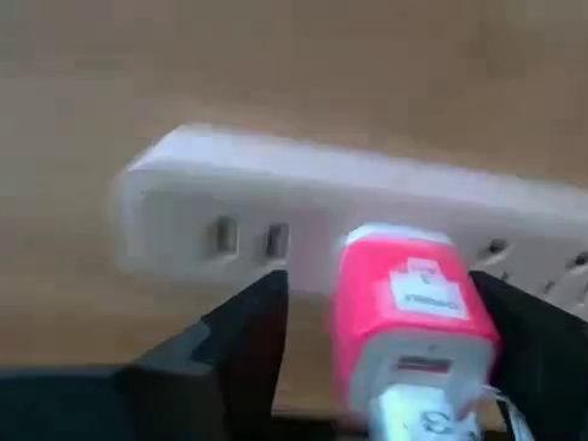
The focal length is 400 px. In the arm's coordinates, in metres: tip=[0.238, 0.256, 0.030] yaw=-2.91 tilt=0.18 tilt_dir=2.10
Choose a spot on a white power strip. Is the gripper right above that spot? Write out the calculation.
White power strip: at (202, 201)
Going straight down, the gripper lands at: (388, 289)
Gap right in the picture ≈ -0.046 m
Gap up in the picture ≈ 0.025 m
Picture right, in the arm's axes = (cos(yaw), sin(yaw)) = (cos(-2.91), sin(-2.91)) = (-0.973, -0.230)
Picture up, in the arm's axes = (-sin(yaw), cos(yaw)) = (0.230, -0.973)
Move = gap right × picture right + gap up × picture up = -0.046 × (-0.973, -0.230) + 0.025 × (0.230, -0.973) = (0.051, -0.014) m
Goal = tip + move = (0.238, 0.256) + (0.051, -0.014) = (0.289, 0.242) m
Length of the move = √(0.051² + (-0.014)²) = 0.053 m
Lined up (within 0.02 m)? 0.053 ≥ 0.02, so no
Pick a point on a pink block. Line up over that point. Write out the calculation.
Pink block: at (413, 321)
Going straight down, the gripper lands at: (388, 289)
Gap right in the picture ≈ -0.001 m
Gap up in the picture ≈ 0.020 m, after correcting for the viewing angle (in raw pixels, the point is below the landing spot)
Picture right, in the arm's axes = (cos(yaw), sin(yaw)) = (cos(-2.91), sin(-2.91)) = (-0.973, -0.230)
Picture up, in the arm's axes = (-sin(yaw), cos(yaw)) = (0.230, -0.973)
Move = gap right × picture right + gap up × picture up = -0.001 × (-0.973, -0.230) + 0.020 × (0.230, -0.973) = (0.006, -0.019) m
Goal = tip + move = (0.238, 0.256) + (0.006, -0.019) = (0.244, 0.237) m
Length of the move = √(0.006² + (-0.019)²) = 0.01992 m
Lined up already (within 0.02 m)? 0.01992 < 0.02, so yes
